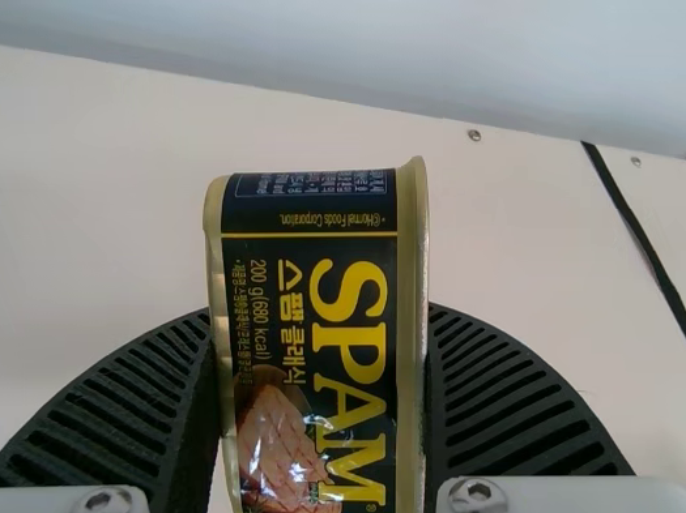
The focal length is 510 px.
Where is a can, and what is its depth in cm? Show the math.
Location: (316, 253)
Edge pixels: (216, 350), (426, 345)
Apparent size = sqrt((426 - 216)**2 + (350 - 345)**2) = 210 px
Physical size ~ 4.6 cm
Depth = focal length * physical size / apparent size = 510 * 4.6 / 210 = 11.2 cm
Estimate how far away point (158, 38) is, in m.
0.40
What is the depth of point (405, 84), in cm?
50.5
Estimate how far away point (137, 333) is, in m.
0.28
